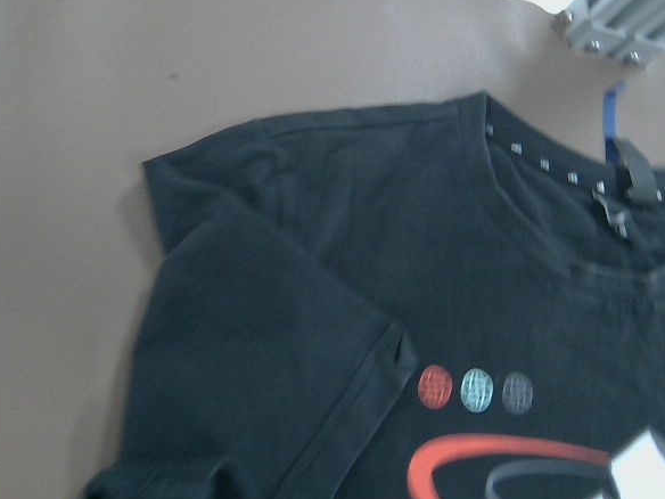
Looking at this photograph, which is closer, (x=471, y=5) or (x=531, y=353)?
(x=531, y=353)

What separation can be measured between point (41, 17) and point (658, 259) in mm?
379

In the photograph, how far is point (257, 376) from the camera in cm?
24.5

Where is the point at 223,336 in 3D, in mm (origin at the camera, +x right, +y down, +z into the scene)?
(-50, 40, 245)

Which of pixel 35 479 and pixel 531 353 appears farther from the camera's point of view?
pixel 531 353

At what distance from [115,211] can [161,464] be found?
0.388ft

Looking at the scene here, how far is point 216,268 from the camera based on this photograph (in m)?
0.25

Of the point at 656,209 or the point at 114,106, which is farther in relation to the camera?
the point at 656,209

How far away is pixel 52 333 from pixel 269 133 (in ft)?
0.46

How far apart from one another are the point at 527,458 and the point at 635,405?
3.05 inches

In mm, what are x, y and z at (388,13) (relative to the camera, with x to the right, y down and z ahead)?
(36, -150, 335)

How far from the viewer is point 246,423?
238mm

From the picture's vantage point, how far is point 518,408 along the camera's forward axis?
0.28 m

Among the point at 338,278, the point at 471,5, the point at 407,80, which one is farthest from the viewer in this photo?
the point at 471,5

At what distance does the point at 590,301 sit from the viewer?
30.1cm

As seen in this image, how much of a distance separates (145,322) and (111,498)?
72 millimetres

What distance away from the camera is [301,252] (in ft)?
0.87

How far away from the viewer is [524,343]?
28.6cm

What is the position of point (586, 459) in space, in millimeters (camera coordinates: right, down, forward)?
(132, 109, 277)

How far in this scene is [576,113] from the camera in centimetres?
34.9

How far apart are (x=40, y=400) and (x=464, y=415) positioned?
0.641 feet

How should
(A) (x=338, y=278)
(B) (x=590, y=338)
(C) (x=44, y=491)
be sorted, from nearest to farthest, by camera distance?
(C) (x=44, y=491), (A) (x=338, y=278), (B) (x=590, y=338)

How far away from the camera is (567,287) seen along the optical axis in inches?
11.78
